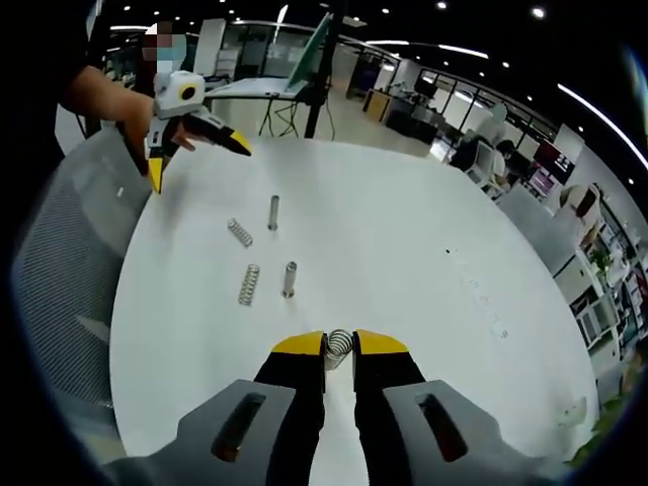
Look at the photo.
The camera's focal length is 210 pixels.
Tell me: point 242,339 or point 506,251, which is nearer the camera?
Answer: point 242,339
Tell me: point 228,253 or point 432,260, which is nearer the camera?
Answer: point 228,253
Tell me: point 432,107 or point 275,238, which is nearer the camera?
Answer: point 275,238
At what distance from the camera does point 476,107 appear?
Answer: 3971 millimetres
